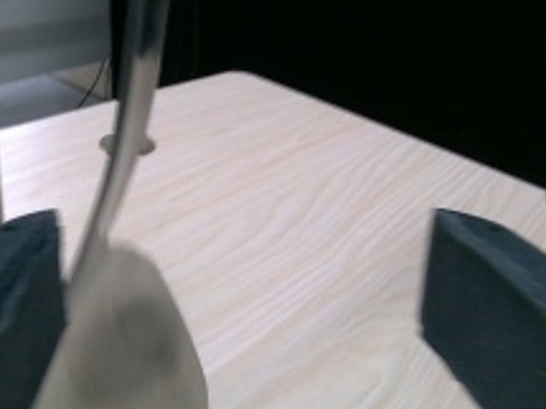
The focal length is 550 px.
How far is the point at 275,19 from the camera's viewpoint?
1282 millimetres

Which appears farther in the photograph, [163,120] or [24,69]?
[24,69]

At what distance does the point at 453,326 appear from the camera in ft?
0.31

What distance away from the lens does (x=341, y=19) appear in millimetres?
1161

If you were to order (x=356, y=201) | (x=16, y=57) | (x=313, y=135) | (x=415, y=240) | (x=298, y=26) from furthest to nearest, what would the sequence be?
(x=16, y=57), (x=298, y=26), (x=313, y=135), (x=356, y=201), (x=415, y=240)

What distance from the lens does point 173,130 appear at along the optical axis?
51.0cm

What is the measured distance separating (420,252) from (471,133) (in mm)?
717

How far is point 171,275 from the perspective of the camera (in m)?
0.33

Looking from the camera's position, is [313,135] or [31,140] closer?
[31,140]

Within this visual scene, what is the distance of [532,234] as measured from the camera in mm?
461

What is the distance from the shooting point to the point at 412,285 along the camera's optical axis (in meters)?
0.37

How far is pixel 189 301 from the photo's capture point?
1.043 ft

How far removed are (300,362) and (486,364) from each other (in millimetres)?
220

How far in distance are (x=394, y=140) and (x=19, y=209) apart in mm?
370

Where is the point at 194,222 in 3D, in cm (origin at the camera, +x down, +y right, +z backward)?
(1.3, -5.7, -38.8)

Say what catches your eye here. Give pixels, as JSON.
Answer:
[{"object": "spatula", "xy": [115, 402]}]

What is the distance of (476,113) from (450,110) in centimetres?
4.6

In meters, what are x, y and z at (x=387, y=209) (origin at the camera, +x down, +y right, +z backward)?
(0.004, 0.088, -0.452)
